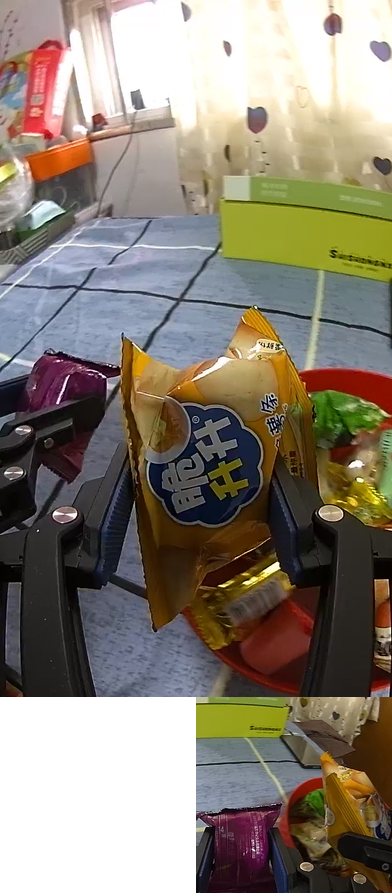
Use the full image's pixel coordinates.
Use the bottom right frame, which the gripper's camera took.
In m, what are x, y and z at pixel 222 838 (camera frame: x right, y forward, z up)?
(-0.041, 0.097, -0.026)

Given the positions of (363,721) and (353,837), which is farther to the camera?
(363,721)

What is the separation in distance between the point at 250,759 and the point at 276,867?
12.70 inches

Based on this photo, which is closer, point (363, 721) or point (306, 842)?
point (306, 842)

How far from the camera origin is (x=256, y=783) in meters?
0.322

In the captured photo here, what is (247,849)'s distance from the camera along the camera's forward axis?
0.100 metres

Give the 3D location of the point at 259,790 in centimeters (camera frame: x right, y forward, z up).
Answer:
(-6.1, 31.3, 0.8)

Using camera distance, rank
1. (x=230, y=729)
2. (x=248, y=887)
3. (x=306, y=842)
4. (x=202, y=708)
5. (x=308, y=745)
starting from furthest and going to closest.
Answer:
(x=308, y=745) > (x=230, y=729) > (x=202, y=708) > (x=306, y=842) > (x=248, y=887)

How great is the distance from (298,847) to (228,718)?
353 mm

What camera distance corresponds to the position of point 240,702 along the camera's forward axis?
38.5 cm

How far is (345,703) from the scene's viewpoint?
2.909ft

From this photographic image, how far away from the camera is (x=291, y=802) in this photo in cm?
24.8

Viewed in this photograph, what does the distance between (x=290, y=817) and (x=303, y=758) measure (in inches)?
8.08

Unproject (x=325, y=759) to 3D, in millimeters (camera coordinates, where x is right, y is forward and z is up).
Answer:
(31, 171, 33)

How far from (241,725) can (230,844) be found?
0.405 meters

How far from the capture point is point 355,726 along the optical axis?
0.995m

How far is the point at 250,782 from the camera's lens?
12.62 inches

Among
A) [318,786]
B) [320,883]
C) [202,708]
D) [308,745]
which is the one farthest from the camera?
[308,745]

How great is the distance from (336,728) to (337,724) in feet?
0.083

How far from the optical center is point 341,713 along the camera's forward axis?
3.062 feet

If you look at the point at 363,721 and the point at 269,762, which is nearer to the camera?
the point at 269,762

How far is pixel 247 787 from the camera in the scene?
0.307 meters

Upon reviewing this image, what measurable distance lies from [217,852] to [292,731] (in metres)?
0.536
